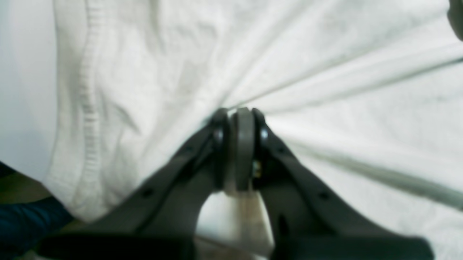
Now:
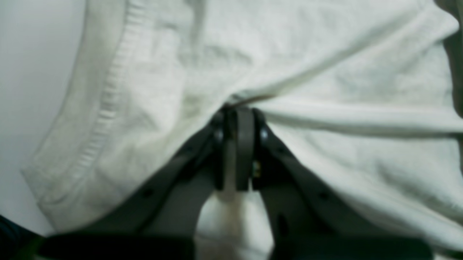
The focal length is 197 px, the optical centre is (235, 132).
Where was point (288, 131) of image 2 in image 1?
[362, 104]
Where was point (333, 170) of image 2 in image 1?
[411, 147]
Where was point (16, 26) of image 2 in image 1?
out of view
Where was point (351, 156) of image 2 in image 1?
[432, 132]
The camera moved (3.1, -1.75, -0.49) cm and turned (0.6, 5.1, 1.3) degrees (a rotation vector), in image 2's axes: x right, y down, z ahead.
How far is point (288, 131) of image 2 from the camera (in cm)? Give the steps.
In image 1: (362, 104)
Lens distortion: small
Corrected for the turn = (362, 104) rotated by (-0.6, -5.1, -1.3) degrees = (338, 105)
Disparity in x = 338 - 288 = 50 px
Pixels from centre = 338 - 235 = 103 px
Depth = (focal length × move right - pixels from centre × move ahead) / disparity = (197 × 3.1 - 103 × (-0.49)) / 50 = (610.7 - (-50.47)) / 50 = 661.17 / 50 = 13.2 cm
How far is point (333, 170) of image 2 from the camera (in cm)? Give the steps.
In image 1: (411, 147)
Lens distortion: small
Corrected for the turn = (411, 147) rotated by (-0.6, -5.1, -1.3) degrees = (382, 144)
Disparity in x = 382 - 333 = 49 px
Pixels from centre = 382 - 235 = 147 px
Depth = (focal length × move right - pixels from centre × move ahead) / disparity = (197 × 3.1 - 147 × (-0.49)) / 49 = (610.7 - (-72.03)) / 49 = 682.73 / 49 = 13.9 cm
